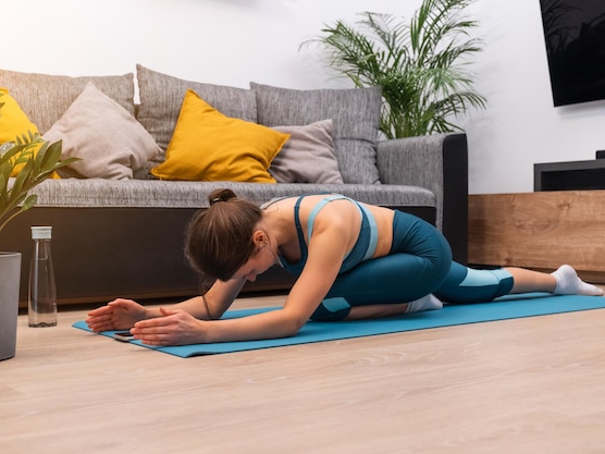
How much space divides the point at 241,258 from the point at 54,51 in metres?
2.34

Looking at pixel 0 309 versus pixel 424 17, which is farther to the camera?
pixel 424 17

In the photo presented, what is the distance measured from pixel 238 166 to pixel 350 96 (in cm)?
94

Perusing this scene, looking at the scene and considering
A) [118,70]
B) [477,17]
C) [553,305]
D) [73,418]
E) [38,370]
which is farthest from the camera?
[477,17]

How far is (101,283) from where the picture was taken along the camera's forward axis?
276 centimetres

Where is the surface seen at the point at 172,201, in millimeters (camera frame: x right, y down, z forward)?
(-479, -92, 2907)

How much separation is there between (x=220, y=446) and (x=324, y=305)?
4.15 ft

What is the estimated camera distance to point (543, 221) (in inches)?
151

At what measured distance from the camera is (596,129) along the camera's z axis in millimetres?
4240

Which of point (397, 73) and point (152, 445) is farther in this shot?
point (397, 73)

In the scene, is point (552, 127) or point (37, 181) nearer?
point (37, 181)

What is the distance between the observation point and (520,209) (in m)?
3.94

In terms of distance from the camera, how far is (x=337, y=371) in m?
1.59

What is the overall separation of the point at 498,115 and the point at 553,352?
313 cm

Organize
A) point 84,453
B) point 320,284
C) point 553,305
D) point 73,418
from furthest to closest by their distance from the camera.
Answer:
point 553,305, point 320,284, point 73,418, point 84,453

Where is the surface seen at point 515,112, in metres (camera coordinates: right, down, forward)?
(1.24, -0.67, 4.64)

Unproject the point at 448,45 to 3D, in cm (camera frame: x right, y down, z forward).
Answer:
(89, -111, 482)

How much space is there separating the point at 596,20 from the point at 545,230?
3.86ft

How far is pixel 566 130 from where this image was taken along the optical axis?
4.38 m

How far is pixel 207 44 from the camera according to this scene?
13.7ft

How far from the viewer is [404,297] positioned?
2.44 metres

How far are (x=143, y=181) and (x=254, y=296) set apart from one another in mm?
682

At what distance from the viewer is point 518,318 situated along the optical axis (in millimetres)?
2398
